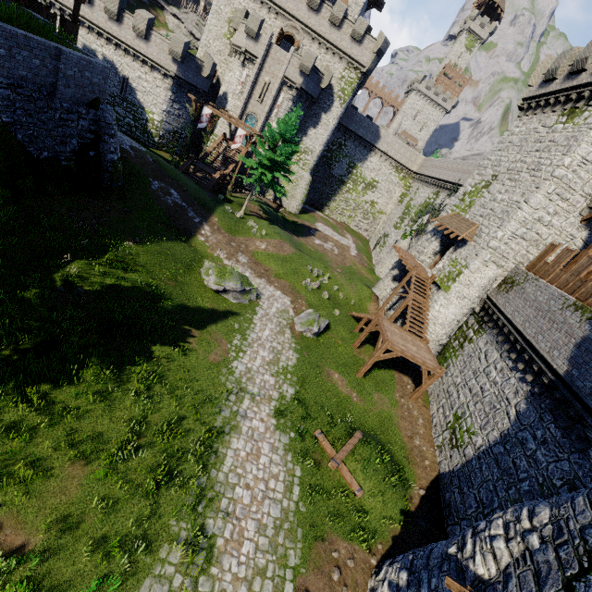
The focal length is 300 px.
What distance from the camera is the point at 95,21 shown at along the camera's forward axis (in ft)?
101

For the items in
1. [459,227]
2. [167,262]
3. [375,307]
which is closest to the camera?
[167,262]

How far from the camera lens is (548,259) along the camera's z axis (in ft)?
63.5

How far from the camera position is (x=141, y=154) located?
23469mm

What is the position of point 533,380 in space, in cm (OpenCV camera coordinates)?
(1057, 377, 1319)

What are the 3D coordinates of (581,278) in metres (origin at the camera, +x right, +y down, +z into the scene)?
(14.11, -0.85, 14.64)

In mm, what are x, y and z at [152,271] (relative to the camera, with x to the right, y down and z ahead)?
(-7695, -1311, 15836)

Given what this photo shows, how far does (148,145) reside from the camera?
36.0m

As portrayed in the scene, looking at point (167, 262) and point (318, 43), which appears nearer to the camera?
point (167, 262)

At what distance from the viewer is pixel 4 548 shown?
6.54 meters

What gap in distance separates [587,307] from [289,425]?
13.6m

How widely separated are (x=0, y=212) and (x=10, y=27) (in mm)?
6810

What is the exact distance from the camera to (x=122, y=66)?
3266 cm

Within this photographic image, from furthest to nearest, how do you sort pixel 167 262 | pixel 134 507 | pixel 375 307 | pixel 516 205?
pixel 375 307 > pixel 516 205 > pixel 167 262 > pixel 134 507

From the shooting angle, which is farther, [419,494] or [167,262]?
[167,262]

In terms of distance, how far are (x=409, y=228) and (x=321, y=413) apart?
33.1 meters

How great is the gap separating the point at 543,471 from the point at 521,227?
1438 cm

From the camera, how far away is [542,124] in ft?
67.4

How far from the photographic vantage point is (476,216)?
22219 mm

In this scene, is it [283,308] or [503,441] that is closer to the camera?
[503,441]

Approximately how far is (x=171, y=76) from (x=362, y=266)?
3087 centimetres

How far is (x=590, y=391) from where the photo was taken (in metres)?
10.1

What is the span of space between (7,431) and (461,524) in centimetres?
1609
